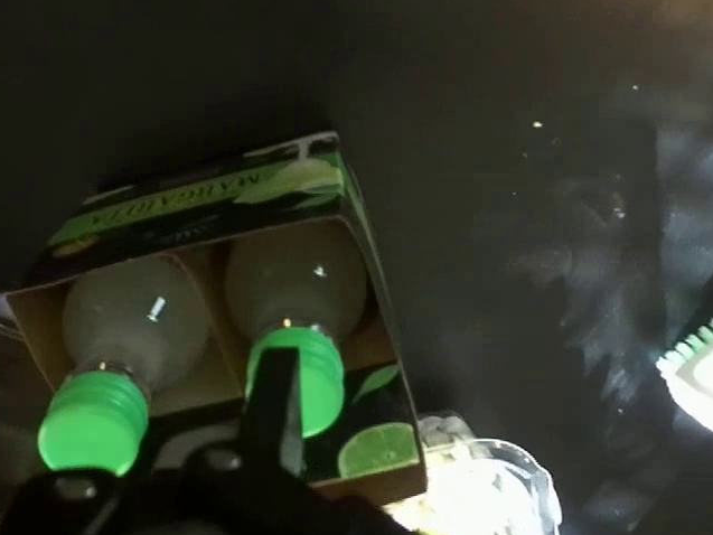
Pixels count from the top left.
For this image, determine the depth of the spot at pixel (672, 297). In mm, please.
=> 388 millimeters
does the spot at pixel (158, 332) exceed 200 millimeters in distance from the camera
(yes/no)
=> Yes
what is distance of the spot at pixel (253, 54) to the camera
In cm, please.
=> 33.8 centimeters
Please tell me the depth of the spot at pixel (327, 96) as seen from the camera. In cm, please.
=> 34.6 centimeters
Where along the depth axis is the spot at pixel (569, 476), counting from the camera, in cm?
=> 42.4 centimeters
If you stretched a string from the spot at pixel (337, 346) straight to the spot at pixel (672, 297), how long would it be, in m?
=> 0.215 meters
